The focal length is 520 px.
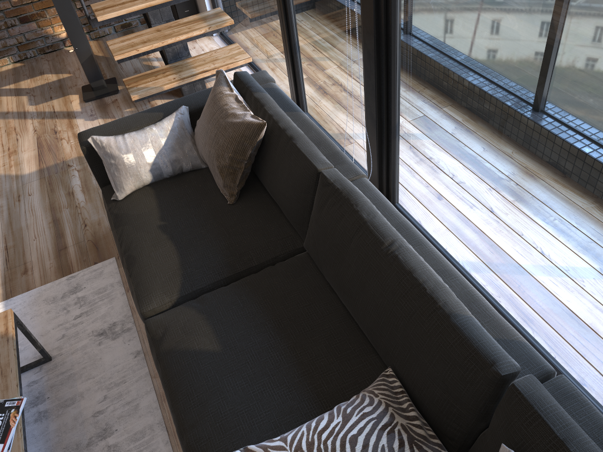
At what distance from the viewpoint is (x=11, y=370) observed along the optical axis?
1823 millimetres

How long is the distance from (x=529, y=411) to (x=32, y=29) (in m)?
4.88

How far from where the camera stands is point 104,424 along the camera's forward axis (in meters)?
2.02

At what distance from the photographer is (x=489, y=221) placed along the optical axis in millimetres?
1958

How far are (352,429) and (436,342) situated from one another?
32cm

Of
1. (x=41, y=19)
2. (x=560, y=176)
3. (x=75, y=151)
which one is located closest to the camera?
(x=560, y=176)

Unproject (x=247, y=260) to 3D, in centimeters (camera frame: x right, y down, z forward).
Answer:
(-22, 10, 207)

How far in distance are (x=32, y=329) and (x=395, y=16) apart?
6.82 feet

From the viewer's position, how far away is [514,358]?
4.51 ft

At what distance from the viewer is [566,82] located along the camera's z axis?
1.38 m

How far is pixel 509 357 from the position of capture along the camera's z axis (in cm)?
128

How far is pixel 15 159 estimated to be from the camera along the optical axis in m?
3.47

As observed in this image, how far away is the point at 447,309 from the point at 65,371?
166 centimetres

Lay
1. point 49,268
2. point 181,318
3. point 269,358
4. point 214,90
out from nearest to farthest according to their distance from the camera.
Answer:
point 269,358, point 181,318, point 214,90, point 49,268

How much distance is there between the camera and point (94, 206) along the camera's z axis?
118 inches

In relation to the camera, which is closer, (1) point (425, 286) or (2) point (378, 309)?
(1) point (425, 286)

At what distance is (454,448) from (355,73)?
5.69ft

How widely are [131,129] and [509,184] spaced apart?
1.68 metres

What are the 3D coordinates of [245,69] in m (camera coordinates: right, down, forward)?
(-0.43, -1.26, 3.99)

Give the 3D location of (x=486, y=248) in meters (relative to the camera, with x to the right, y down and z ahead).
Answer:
(0.73, 0.06, 2.05)

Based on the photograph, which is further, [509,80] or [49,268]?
[49,268]

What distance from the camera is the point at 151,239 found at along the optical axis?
7.17ft

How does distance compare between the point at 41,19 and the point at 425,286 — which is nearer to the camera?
the point at 425,286
